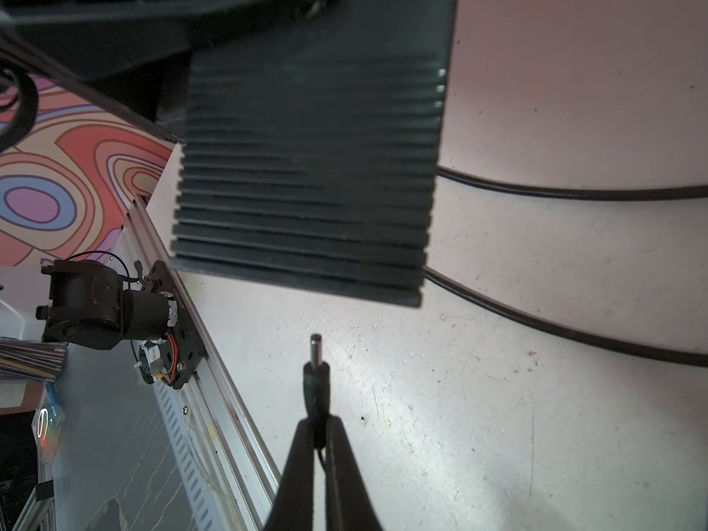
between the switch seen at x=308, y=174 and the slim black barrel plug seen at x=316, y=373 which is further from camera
slim black barrel plug

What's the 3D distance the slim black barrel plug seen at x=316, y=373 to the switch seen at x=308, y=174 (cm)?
5.6

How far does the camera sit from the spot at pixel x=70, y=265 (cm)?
28.7

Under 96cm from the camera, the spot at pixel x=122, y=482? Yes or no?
yes

